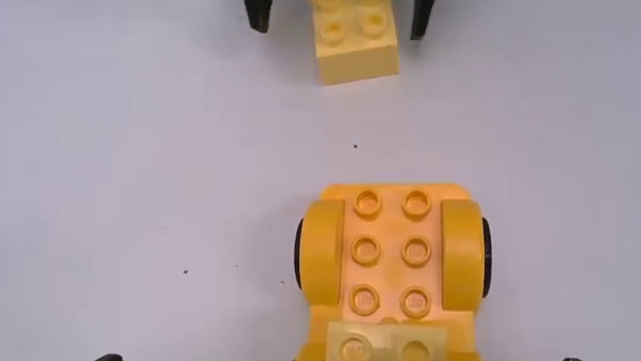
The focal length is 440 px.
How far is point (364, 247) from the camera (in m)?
0.14
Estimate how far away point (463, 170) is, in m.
0.17
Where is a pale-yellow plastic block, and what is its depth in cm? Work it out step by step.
Position in the image: (354, 22)
Edges: (315, 35), (395, 23)
Span in the image = √((395 − 315)² + (35 − 23)²) = 81 px
Real span ≈ 3.3 cm
Depth = focal length × real span ÷ span in the image = 440 × 3.3 ÷ 81 = 17.9 cm
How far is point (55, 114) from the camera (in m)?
0.21
